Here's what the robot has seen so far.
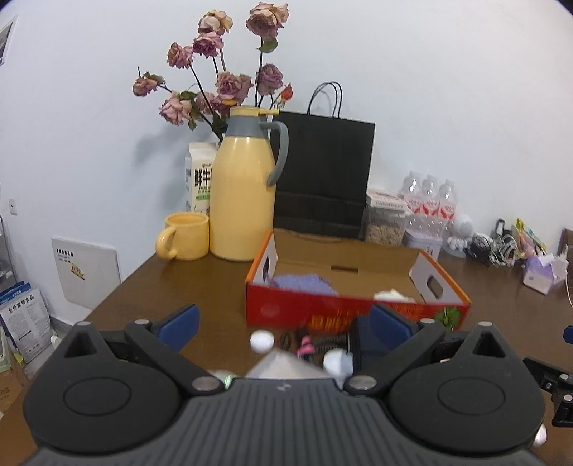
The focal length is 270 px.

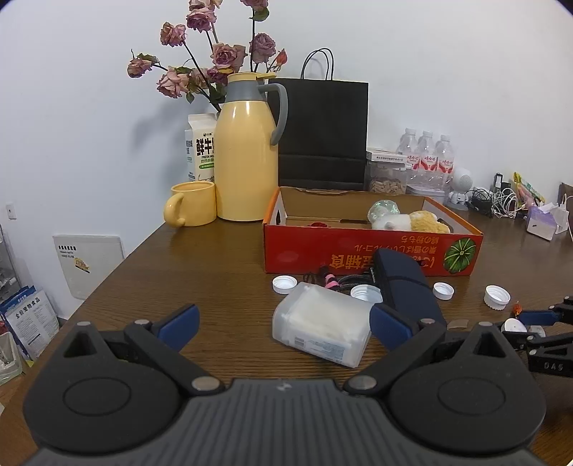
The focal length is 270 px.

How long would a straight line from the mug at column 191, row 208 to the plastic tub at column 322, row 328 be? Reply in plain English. Estimated: 39.8 centimetres.
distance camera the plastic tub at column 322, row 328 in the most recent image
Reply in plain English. The camera is 21.4 centimetres from the plastic tub at column 322, row 328 in the most recent image.
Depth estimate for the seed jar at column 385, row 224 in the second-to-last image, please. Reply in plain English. I'd say 64.8 centimetres.
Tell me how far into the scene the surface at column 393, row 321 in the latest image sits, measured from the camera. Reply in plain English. The depth is 11.1 centimetres.
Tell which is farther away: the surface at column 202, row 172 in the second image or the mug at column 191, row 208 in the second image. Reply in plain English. That's the surface at column 202, row 172 in the second image.
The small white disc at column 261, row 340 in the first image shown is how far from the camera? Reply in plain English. Approximately 31.8 centimetres.
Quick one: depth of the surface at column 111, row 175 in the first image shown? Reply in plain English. 77.6 centimetres from the camera.
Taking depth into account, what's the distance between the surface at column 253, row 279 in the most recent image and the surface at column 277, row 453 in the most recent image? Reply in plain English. Roughly 31.7 centimetres.
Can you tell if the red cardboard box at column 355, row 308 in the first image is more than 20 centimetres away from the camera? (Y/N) Y
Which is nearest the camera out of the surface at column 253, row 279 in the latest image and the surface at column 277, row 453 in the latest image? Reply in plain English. The surface at column 277, row 453 in the latest image.
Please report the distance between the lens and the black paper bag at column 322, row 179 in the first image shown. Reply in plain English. It's roughly 64.0 centimetres from the lens.
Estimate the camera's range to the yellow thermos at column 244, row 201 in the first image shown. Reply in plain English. It's 51.4 centimetres away.
